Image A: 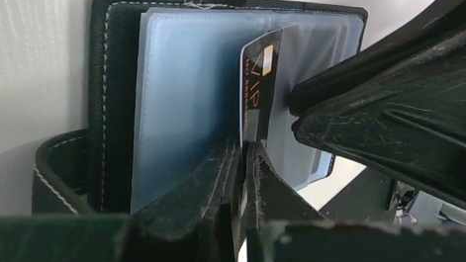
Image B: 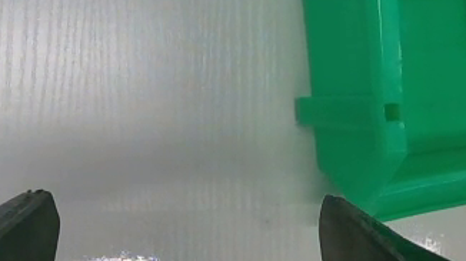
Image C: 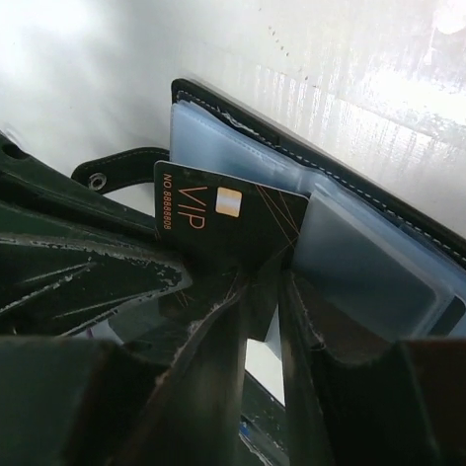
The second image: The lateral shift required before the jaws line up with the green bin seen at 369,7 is 0.06 m right.
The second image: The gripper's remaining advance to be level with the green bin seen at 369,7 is 0.09 m.
